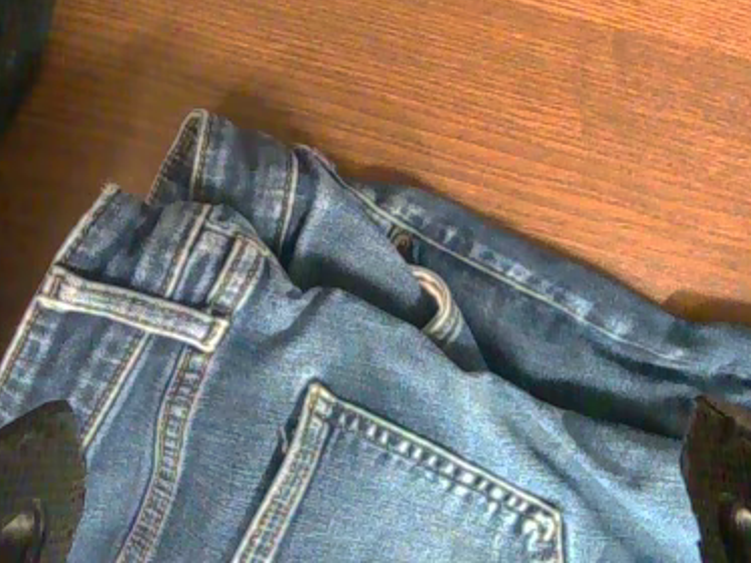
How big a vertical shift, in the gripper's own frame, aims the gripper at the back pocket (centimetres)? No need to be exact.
14cm down.

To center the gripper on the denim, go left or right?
I'm going with left.

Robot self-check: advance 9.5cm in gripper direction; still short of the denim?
Yes

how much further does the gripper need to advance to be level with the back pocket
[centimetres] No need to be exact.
Still 11cm.

